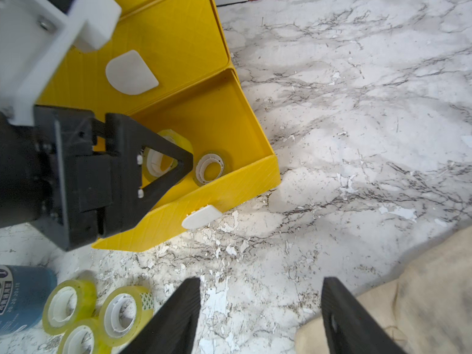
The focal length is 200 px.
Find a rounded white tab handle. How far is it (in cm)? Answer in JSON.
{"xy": [202, 217], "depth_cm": 20.5}
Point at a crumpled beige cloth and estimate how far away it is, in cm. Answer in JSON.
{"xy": [466, 278], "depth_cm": 16.6}
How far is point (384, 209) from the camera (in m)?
0.208
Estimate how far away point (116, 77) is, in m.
0.182
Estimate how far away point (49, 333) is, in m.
0.209
